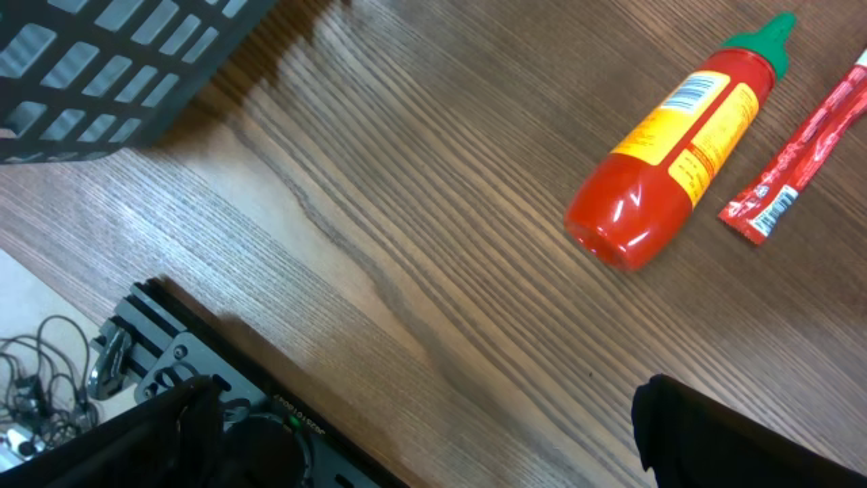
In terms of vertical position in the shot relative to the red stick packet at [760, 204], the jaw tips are further down.
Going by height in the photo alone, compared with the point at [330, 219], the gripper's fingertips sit lower.
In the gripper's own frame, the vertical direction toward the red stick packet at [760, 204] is down.
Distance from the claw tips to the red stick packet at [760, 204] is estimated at 296 millimeters.
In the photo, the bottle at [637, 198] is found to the right of the gripper.
